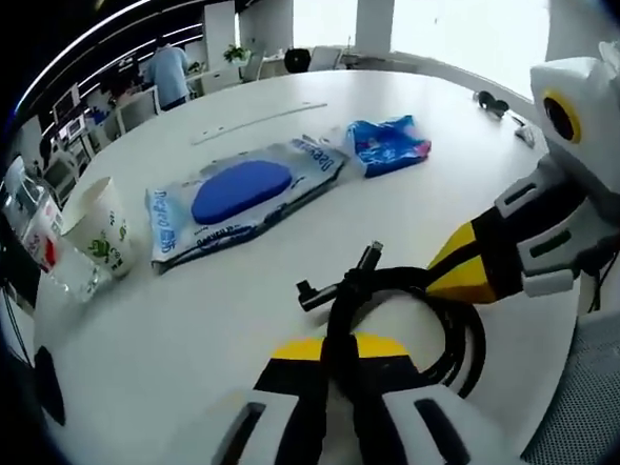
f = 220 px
[request] How much distance separates the camera from the point at column 367, row 330? In millimeters, please.
[reply] 128 millimetres
[request] Can you tell how far the point at column 384, row 174 is from the camera? In millimeters, please.
[reply] 243 millimetres
[request] Give me the range from the camera to the point at column 458, row 265. In millimeters, please.
[reply] 112 millimetres
[request] How far into the scene is the point at column 337, row 220, counting from the camera? In millimeters, please.
[reply] 196 millimetres
